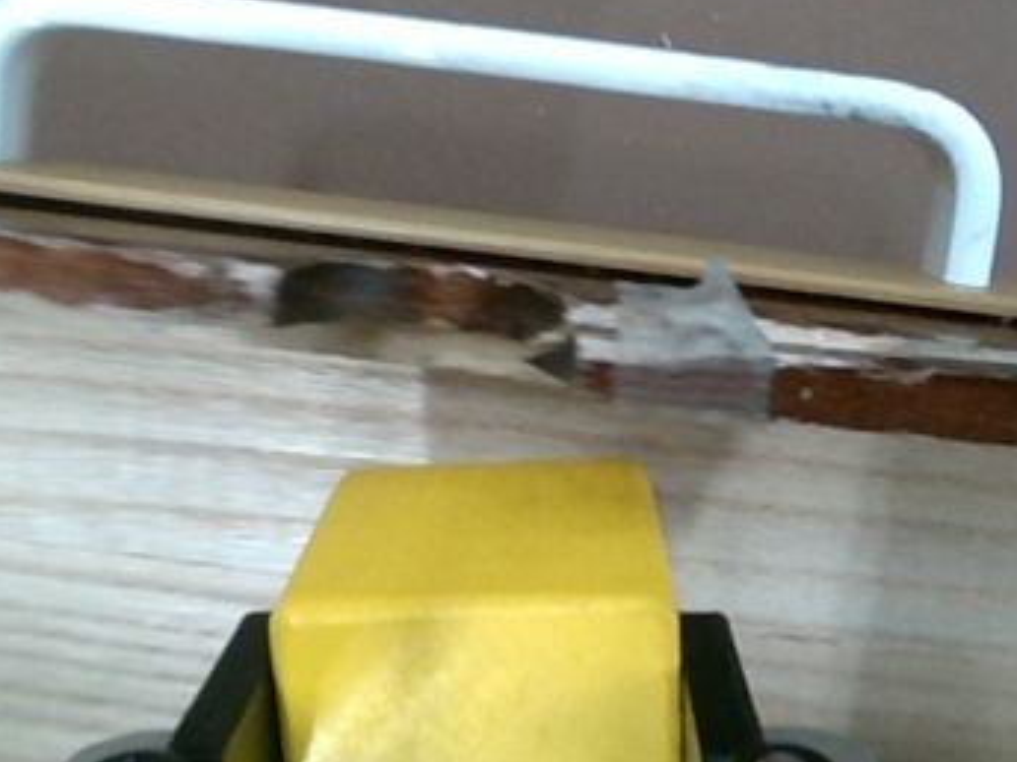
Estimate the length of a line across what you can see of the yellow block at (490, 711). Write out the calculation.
Real size ~ 4.7 cm
Opposite edges: (282, 733), (685, 691)
Apparent size = sqrt((685 - 282)**2 + (733 - 691)**2) = 405 px
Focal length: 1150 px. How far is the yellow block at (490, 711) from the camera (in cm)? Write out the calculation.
Distance from the camera = focal length * real size / apparent size = 1150 * 4.7 / 405 = 13.3 cm
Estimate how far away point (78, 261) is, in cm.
14.3
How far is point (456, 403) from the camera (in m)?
0.213
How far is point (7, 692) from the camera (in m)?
0.224
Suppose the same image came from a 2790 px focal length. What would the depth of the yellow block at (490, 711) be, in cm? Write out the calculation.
Distance from the camera = focal length * real size / apparent size = 2790 * 4.7 / 405 = 32.4 cm
